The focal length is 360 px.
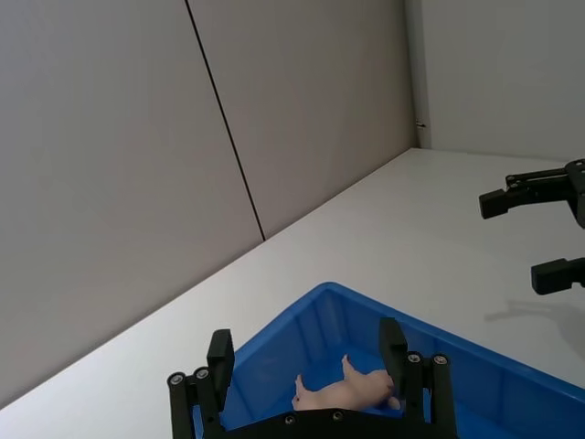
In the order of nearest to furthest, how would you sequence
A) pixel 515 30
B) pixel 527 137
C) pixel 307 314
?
pixel 307 314 < pixel 515 30 < pixel 527 137

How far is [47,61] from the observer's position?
1.210 ft

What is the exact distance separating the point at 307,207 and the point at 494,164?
0.342 m

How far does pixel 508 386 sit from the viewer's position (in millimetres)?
239

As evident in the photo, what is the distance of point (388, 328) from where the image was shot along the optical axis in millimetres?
170

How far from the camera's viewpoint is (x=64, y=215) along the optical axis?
407 millimetres

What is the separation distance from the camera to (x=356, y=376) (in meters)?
0.296

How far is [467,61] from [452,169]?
7.49 inches

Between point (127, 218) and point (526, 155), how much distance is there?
25.72 inches

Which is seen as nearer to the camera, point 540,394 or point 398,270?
point 540,394

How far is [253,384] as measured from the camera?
11.76 inches

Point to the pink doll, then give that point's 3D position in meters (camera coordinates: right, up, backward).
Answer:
(347, 394), at (0.042, -0.142, -0.282)

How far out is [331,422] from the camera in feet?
0.426

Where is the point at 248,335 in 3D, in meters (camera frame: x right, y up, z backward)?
(-0.053, -0.139, -0.412)

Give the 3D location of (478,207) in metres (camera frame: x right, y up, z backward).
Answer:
(0.272, 0.010, -0.528)

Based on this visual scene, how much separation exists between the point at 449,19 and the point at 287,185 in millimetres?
405

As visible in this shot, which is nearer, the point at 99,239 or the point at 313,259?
the point at 99,239

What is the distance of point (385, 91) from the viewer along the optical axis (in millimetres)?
714
